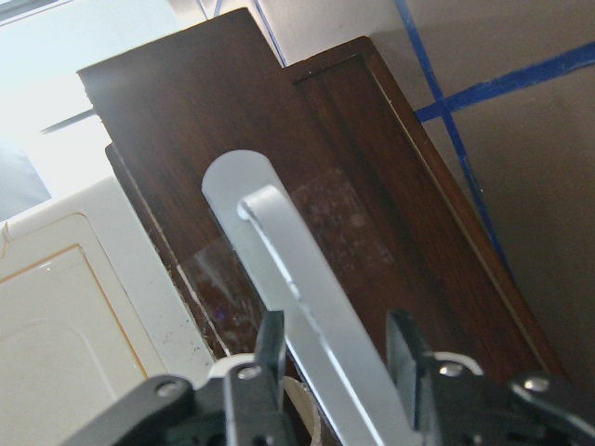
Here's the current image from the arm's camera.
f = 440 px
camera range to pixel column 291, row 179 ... 18 cm.
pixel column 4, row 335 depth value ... 26 cm.
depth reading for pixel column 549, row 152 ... 23 cm.
